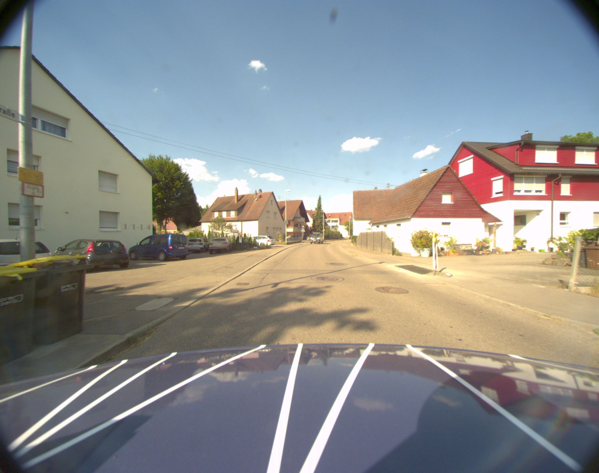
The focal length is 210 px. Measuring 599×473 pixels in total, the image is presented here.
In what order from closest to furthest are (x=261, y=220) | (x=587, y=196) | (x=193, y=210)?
(x=587, y=196)
(x=261, y=220)
(x=193, y=210)

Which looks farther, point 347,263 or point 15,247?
point 347,263

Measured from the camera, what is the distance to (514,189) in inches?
655

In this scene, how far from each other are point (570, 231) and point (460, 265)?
1375 cm

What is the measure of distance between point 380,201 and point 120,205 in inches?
1406

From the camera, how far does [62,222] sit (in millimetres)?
12211

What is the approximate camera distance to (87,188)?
521 inches

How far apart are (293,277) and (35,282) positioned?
21.4 feet

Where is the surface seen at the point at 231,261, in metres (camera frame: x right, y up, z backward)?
(-4.09, -1.36, -12.48)

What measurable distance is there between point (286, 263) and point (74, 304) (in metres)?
9.89

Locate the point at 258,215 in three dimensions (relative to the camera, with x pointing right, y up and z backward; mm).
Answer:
(-7164, 4030, -35683)

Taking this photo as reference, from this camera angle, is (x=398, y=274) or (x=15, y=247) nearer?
(x=15, y=247)

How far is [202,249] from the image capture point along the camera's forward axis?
21263 millimetres

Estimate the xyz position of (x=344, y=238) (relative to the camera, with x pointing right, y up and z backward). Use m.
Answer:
(16.46, 0.01, -78.70)

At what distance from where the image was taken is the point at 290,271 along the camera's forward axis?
976 centimetres

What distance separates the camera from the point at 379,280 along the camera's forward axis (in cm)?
817

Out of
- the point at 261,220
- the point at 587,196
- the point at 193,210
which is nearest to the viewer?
the point at 587,196

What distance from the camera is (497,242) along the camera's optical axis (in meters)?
17.6

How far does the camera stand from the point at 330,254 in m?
20.3

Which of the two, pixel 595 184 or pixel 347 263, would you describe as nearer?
pixel 347 263

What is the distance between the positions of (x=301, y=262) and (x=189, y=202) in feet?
158

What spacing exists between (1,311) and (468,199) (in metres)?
22.2

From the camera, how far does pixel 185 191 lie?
4239 centimetres
